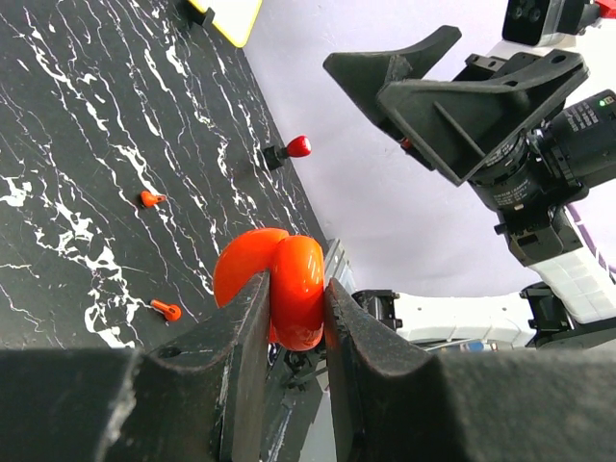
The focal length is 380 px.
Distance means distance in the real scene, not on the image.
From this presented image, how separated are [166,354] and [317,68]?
2.394 feet

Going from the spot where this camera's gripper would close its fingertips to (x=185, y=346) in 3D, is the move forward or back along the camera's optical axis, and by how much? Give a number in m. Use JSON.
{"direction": "back", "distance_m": 0.072}

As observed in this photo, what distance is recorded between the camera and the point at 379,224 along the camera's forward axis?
2.689ft

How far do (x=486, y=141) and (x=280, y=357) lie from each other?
408 mm

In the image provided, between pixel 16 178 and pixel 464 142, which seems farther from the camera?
pixel 16 178

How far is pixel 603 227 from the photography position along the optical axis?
696 millimetres

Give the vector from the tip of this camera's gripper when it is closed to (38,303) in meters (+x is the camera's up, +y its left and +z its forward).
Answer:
(-0.032, 0.188, 0.120)

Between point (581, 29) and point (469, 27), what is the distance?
16.65 inches

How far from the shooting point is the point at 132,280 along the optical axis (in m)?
0.35

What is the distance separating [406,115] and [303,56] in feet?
1.84

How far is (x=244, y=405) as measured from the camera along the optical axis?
9.0 centimetres

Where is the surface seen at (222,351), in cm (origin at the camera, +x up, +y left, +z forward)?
(-2.3, 1.5, 7.4)

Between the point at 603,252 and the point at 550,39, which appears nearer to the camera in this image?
the point at 550,39

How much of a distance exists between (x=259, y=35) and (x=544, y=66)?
60.8 centimetres

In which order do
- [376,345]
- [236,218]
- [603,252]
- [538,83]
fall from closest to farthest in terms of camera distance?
[376,345] < [538,83] < [236,218] < [603,252]

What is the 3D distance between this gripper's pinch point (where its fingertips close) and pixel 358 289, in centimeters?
77.8

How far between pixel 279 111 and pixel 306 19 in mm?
171

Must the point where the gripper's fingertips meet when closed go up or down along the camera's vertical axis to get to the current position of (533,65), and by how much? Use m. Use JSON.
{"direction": "up", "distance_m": 0.123}

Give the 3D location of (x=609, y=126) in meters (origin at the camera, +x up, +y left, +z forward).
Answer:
(0.080, -0.231, 0.279)

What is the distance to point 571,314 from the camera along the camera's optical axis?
487 millimetres

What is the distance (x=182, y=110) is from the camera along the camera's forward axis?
0.48 metres

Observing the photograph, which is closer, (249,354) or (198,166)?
(249,354)

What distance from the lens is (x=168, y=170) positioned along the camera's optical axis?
1.415ft

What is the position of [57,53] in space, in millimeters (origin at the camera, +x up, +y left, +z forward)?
(164, 222, 340)

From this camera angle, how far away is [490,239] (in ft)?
2.52

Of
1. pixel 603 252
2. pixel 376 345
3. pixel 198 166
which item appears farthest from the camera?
pixel 603 252

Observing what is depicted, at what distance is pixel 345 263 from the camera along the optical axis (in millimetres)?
877
